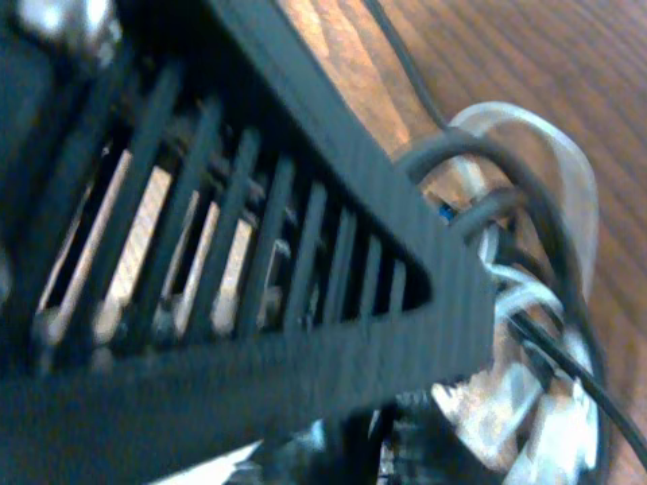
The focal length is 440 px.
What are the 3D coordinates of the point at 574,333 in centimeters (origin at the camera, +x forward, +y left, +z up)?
(16.5, -9.8, -3.5)

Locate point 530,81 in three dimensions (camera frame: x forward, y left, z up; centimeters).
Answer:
(19.4, -9.5, 7.4)

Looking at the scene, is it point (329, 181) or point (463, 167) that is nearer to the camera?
point (329, 181)

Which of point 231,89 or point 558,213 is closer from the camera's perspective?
point 231,89

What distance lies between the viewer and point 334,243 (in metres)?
0.05

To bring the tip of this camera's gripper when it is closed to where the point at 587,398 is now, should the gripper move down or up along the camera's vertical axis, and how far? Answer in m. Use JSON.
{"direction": "down", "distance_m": 0.024}

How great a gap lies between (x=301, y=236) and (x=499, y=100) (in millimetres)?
182

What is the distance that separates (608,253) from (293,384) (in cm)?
17.4

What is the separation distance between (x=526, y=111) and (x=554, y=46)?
3.3 centimetres

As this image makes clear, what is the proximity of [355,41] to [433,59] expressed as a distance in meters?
0.04

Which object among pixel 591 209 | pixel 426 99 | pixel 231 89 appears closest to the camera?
pixel 231 89

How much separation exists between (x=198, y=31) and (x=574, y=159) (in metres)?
0.18

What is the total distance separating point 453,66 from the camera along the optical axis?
207mm

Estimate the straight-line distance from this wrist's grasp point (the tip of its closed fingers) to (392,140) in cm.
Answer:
14.6

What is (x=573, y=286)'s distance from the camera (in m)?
0.17

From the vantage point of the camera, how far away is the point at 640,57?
18.0 cm

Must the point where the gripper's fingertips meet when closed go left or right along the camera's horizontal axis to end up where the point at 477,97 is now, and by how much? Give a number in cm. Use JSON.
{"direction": "right", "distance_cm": 6.8}

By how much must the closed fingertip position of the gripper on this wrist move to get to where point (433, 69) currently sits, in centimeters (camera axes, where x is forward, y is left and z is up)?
(11.6, -4.9, 11.9)

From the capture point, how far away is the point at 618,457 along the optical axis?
160mm

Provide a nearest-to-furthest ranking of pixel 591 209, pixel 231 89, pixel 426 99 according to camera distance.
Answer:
1. pixel 231 89
2. pixel 591 209
3. pixel 426 99

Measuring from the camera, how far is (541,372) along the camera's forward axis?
164 millimetres

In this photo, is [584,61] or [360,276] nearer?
[360,276]

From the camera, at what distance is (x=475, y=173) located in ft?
0.64

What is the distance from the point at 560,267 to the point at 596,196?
0.116 ft

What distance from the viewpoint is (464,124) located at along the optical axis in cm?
20.0

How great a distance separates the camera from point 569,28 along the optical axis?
0.19m

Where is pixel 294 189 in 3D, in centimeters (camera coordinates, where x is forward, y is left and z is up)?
(5.1, 0.3, 0.6)
